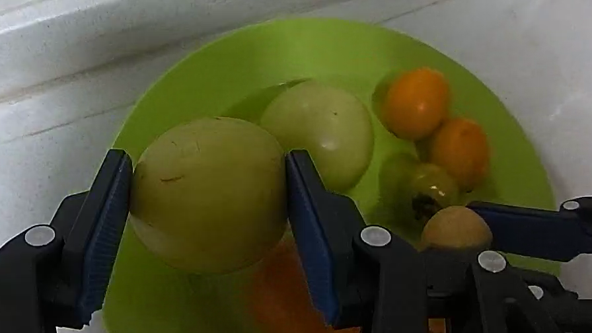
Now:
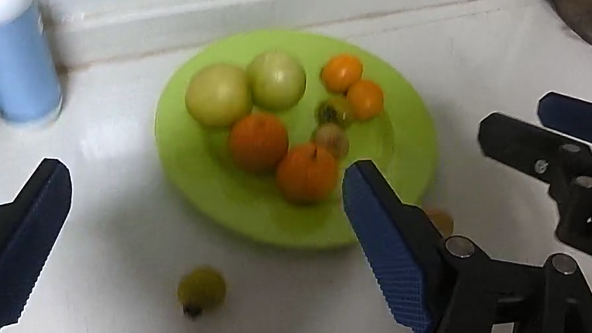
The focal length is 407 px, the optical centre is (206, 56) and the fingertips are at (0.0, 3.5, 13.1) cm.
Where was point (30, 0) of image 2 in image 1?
out of view
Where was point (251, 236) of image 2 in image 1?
out of view
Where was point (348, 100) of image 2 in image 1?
[439, 156]
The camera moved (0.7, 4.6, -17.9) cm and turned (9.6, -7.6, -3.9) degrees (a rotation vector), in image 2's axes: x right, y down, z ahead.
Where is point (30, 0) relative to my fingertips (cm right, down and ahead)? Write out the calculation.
In image 1: out of view, so can't triangulate
Depth ≈ 26.3 cm
Right of the camera ≈ -12.2 cm
Down from the camera ≈ -3.9 cm
From the fingertips = (right, down, depth) − fingertips = (-12.2, -3.9, 26.3) − (0.0, 3.5, 13.1) = (-12.2, -7.4, 13.2) cm
Between the fingers? no
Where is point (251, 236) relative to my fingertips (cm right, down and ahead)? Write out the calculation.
In image 1: out of view, so can't triangulate
Depth ≈ 22.8 cm
Right of the camera ≈ 2.7 cm
Down from the camera ≈ 10.9 cm
From the fingertips = (right, down, depth) − fingertips = (2.7, 10.9, 22.8) − (0.0, 3.5, 13.1) = (2.7, 7.4, 9.7) cm
Between the fingers? no
